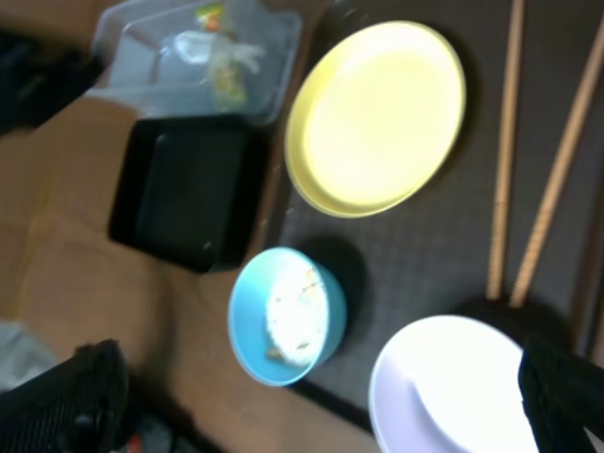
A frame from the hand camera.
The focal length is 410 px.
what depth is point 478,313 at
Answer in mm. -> Looks like 300 millimetres.
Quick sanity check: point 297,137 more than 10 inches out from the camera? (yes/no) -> yes
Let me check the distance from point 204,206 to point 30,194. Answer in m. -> About 0.601 metres, straight-line.
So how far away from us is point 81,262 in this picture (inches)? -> Approximately 29.2 inches.
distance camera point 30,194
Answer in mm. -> Close to 908 millimetres.
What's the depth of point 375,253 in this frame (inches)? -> Depth: 14.3 inches.
